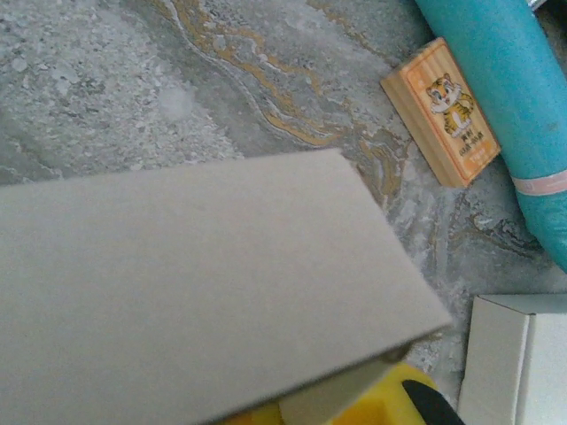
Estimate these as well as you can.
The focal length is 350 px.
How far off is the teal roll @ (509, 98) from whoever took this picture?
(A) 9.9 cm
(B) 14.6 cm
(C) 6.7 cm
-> (B)
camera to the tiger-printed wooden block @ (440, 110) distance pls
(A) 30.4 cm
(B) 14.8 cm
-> (B)
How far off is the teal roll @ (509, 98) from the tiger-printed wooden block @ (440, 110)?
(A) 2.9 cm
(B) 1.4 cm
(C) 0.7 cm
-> (A)
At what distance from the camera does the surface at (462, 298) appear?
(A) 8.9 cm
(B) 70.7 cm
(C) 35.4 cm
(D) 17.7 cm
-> (D)
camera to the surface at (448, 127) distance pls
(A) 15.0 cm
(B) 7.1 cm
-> (A)
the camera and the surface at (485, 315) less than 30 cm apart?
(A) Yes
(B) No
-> (A)
